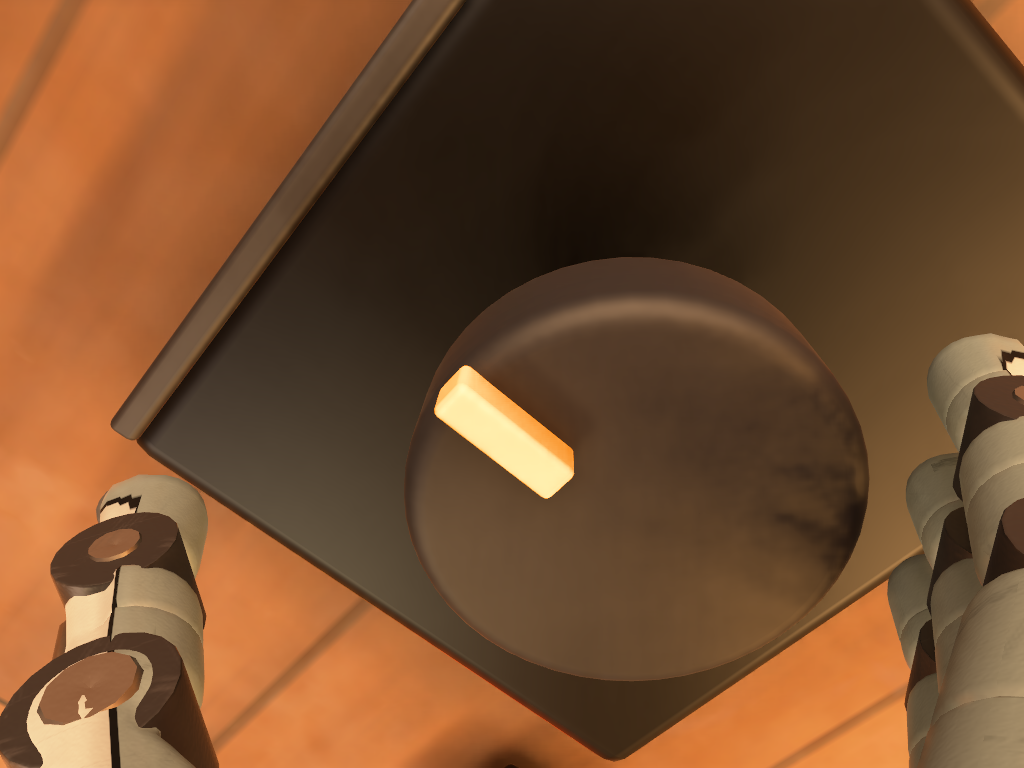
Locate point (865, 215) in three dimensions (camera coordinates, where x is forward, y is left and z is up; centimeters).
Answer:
(13.8, -6.5, 3.1)

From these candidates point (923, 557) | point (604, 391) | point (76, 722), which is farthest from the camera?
point (923, 557)

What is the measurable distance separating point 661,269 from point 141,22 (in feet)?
0.412

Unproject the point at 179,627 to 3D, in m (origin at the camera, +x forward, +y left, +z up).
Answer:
(0.093, 0.041, -0.030)

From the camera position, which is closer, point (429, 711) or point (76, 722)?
point (76, 722)

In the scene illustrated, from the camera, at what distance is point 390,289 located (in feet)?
0.490

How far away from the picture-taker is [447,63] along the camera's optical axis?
0.429 feet

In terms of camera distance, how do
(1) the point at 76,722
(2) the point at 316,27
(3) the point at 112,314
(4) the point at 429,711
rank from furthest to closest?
(4) the point at 429,711 > (3) the point at 112,314 > (2) the point at 316,27 > (1) the point at 76,722

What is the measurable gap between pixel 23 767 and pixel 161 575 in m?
0.030

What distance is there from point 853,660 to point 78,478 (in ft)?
0.751

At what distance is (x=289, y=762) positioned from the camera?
25.4 centimetres

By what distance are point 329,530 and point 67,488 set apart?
0.288ft

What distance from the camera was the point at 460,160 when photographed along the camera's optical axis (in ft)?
0.452

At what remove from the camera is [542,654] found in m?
0.120

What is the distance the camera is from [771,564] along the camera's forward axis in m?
0.110

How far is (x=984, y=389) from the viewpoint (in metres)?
0.090

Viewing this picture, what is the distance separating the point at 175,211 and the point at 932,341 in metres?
0.166

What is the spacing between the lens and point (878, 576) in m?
0.174

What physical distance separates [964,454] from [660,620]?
0.164ft

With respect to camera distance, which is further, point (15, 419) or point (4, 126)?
point (15, 419)

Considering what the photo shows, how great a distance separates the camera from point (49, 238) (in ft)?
0.581

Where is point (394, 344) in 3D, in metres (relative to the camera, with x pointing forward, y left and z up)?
(0.155, 0.024, 0.008)

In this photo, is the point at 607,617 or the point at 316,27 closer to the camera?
the point at 607,617
